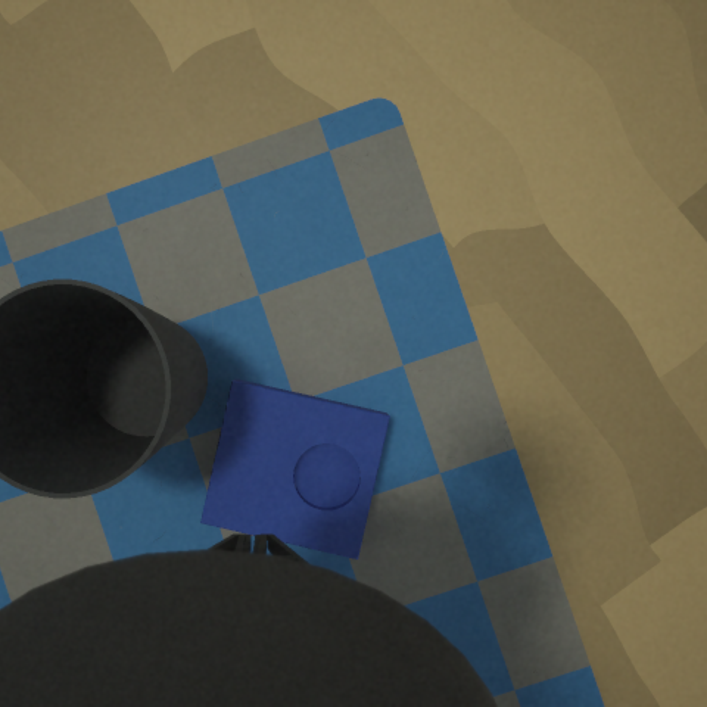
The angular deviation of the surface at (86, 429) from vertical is 5 degrees.
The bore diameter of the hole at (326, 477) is 0.028 meters.
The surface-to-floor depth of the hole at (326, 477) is 0.004 meters.
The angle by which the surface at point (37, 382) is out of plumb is 5 degrees.
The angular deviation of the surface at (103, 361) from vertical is 90 degrees.
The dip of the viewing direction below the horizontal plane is 87 degrees.
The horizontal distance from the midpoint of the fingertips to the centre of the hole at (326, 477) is 0.020 meters.
